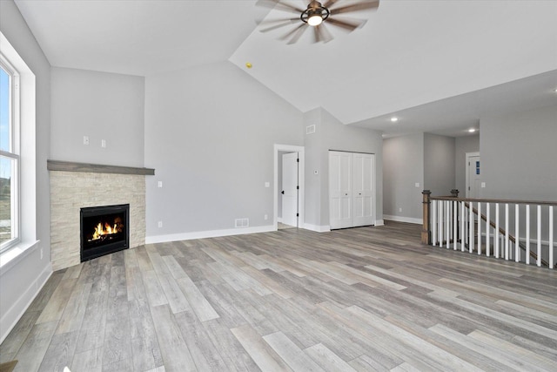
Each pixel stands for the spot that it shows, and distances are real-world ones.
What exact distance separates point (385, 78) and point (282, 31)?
2.03 m

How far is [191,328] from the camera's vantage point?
2.25 metres

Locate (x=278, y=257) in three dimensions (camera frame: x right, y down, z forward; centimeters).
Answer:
(-1, 112, 440)

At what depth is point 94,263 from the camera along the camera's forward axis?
4.11 metres

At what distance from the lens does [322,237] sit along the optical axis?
6.05 metres

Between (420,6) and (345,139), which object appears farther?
(345,139)

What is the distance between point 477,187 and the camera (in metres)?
8.12

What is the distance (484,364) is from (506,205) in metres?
3.44

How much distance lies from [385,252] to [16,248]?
15.7 feet

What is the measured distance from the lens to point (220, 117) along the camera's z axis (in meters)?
6.12

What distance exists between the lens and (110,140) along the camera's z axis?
4.68 m

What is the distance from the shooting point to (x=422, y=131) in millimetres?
7793

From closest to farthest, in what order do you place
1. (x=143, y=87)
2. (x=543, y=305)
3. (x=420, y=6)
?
(x=543, y=305) → (x=420, y=6) → (x=143, y=87)

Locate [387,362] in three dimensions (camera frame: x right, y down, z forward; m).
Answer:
(0.70, 1.13, 1.80)

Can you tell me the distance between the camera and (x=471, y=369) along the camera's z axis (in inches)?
67.8

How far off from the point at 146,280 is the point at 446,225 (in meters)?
4.91

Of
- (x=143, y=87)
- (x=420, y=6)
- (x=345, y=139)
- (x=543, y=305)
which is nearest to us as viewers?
(x=543, y=305)

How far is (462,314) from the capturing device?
246 centimetres

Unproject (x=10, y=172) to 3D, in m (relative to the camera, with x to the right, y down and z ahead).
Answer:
(-2.66, -0.14, 2.79)

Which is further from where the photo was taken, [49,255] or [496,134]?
[496,134]

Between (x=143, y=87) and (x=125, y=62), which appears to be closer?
(x=125, y=62)

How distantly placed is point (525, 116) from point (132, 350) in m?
7.45

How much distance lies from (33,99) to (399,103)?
18.7ft
